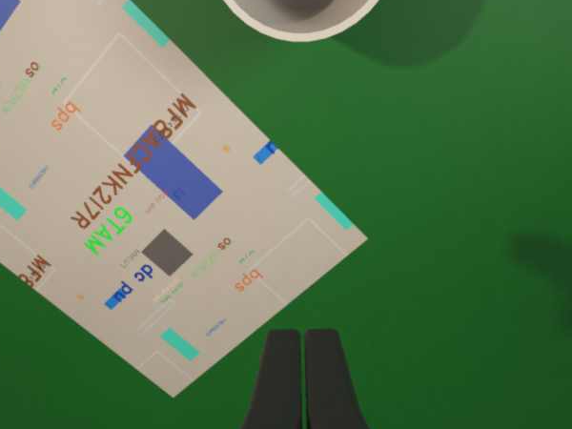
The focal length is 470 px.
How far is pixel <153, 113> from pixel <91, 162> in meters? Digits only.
0.056
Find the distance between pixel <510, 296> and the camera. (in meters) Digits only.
0.329
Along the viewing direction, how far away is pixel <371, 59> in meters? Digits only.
0.277
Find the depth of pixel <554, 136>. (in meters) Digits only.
0.287
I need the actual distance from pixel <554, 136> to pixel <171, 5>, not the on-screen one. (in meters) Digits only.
0.244
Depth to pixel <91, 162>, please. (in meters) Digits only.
0.311
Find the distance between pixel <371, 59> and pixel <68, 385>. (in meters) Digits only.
0.346
